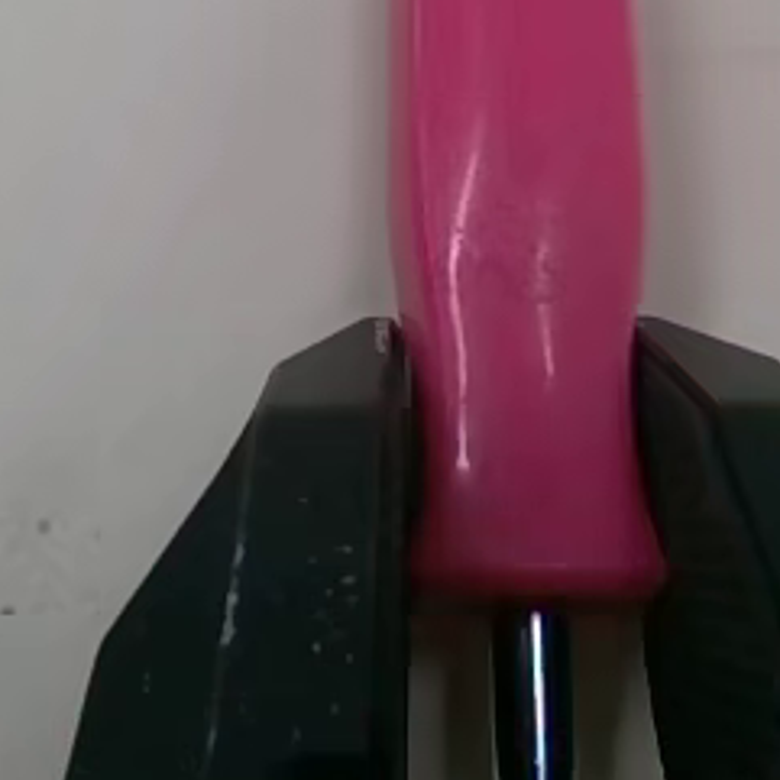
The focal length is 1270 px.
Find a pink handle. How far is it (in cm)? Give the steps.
Pixel: (516, 173)
Edges: (397, 129), (636, 117)
Size in pixels = sqrt((636 - 397)**2 + (129 - 117)**2) = 239 px
True size ~ 1.8 cm
Distance from the camera = focal length * true size / size in pixels = 1270 * 1.8 / 239 = 9.6 cm
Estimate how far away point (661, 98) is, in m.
0.113
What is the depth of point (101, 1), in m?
0.122
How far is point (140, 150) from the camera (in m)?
0.114
